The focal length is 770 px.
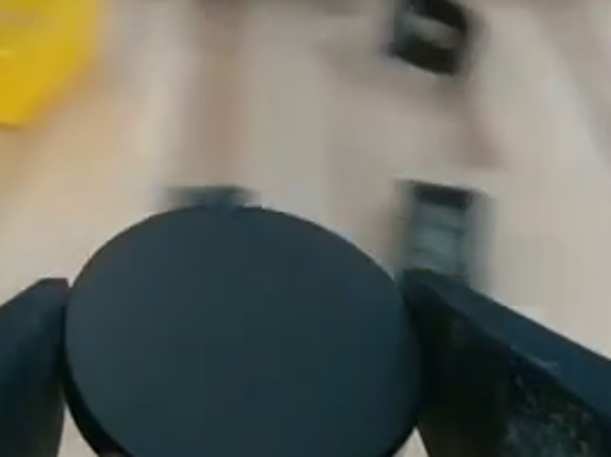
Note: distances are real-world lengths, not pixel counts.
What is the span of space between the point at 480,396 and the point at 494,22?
0.46m

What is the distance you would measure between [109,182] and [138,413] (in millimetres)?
305

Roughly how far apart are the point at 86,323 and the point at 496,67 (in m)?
0.42

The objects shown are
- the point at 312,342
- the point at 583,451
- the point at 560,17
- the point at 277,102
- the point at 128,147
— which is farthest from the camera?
the point at 560,17

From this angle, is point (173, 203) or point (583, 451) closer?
point (583, 451)

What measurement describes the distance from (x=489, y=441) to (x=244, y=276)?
0.03m

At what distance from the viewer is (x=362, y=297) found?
0.330ft

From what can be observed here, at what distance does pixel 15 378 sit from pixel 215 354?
25mm

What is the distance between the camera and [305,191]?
37.7 cm

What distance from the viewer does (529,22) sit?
508mm

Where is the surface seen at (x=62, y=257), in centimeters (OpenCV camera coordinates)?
(-11.0, 1.4, 33.5)

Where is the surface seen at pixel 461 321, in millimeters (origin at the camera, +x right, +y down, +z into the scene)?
(17, 11, 94)

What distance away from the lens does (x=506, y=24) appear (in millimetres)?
504

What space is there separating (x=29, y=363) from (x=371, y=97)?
1.240 feet

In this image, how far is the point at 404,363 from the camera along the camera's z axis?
95 millimetres

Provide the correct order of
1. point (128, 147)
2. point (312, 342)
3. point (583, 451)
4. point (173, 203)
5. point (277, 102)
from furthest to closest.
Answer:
point (277, 102)
point (128, 147)
point (173, 203)
point (312, 342)
point (583, 451)

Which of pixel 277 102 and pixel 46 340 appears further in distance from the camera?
pixel 277 102

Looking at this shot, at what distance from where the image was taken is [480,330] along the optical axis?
9.0cm

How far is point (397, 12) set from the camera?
463 millimetres

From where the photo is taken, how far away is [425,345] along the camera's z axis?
3.95 inches

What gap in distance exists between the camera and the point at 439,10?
471 millimetres

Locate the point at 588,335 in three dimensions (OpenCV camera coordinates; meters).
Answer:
(0.108, 0.041, 0.325)

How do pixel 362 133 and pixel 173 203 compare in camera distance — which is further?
pixel 362 133
